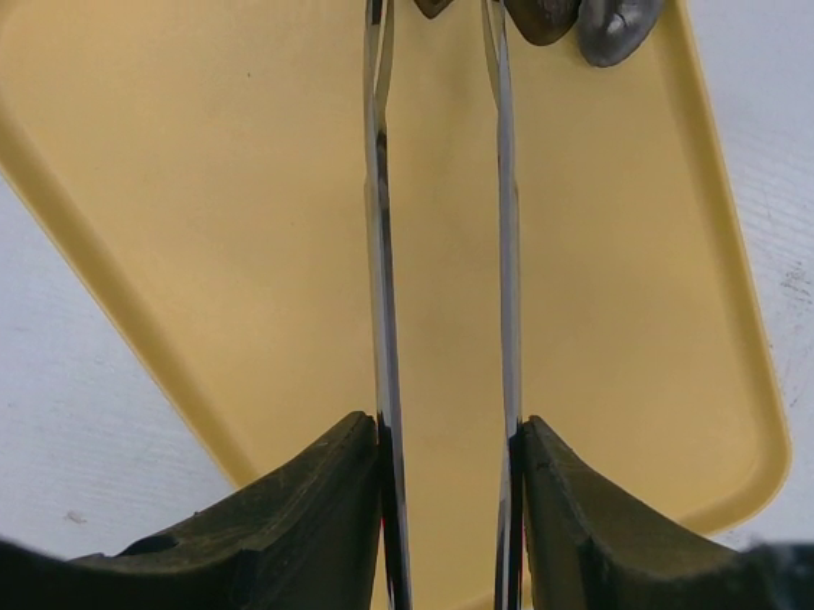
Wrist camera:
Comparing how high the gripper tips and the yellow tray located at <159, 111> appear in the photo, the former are lower.
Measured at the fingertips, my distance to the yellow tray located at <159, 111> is 15 centimeters.
